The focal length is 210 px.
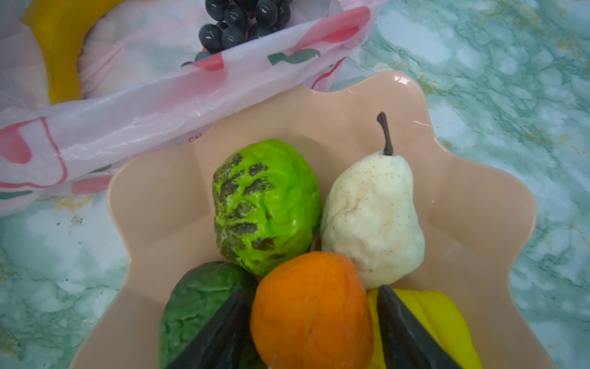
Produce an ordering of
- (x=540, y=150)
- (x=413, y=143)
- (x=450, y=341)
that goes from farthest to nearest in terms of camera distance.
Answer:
(x=540, y=150) > (x=413, y=143) > (x=450, y=341)

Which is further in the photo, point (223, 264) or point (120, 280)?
point (120, 280)

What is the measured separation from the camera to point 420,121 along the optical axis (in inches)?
5.55

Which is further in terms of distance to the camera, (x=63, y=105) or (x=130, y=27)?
(x=130, y=27)

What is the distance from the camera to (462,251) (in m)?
0.147

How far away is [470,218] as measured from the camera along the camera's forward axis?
142 millimetres

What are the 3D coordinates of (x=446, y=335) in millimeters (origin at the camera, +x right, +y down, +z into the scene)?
(64, 67, 95)

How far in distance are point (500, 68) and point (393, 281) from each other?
9.91 inches

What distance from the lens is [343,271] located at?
0.270ft

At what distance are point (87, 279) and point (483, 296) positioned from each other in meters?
0.294

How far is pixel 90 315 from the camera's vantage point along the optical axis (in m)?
0.161

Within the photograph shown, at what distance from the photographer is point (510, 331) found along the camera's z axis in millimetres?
121

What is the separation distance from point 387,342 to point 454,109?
0.212m

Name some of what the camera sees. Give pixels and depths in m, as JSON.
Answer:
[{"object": "orange", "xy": [311, 319], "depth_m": 0.073}]

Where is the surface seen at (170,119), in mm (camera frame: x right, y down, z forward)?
(-78, -33, 117)

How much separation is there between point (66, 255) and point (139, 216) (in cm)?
11.8

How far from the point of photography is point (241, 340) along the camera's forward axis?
0.090 metres

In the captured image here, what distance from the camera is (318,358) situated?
69 millimetres
